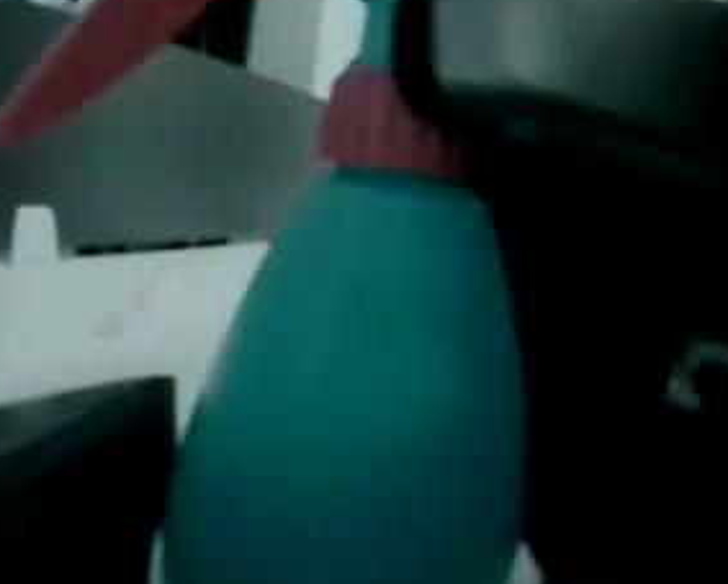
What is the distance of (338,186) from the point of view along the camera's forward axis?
0.198 ft

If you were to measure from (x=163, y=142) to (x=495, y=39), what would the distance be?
0.436 metres

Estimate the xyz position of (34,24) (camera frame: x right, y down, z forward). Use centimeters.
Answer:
(-29.6, -22.0, 21.7)

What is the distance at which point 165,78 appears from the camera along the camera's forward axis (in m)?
0.353

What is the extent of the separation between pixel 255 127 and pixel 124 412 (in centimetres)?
50.2

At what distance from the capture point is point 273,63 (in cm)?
84.5

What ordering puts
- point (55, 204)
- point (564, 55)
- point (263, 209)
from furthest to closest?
point (263, 209), point (55, 204), point (564, 55)

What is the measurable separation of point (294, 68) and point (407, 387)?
963mm

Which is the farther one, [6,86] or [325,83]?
[325,83]

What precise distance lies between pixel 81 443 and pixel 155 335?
0.757ft

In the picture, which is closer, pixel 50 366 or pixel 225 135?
pixel 50 366

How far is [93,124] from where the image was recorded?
307mm

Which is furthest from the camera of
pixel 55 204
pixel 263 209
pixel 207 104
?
pixel 263 209

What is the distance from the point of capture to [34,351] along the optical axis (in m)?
0.198

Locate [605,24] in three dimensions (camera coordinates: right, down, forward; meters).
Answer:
(0.038, -0.038, 0.045)

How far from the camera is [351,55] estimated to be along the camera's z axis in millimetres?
903

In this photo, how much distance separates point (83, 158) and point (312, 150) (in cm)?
36.9

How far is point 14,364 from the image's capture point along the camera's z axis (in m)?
0.181

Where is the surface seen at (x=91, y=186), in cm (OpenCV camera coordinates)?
(-27.9, -9.5, 33.1)

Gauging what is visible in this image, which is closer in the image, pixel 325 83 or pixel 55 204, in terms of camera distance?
pixel 55 204

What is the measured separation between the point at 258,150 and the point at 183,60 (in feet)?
0.558

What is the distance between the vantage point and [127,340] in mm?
243

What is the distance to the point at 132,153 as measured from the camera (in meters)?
0.356
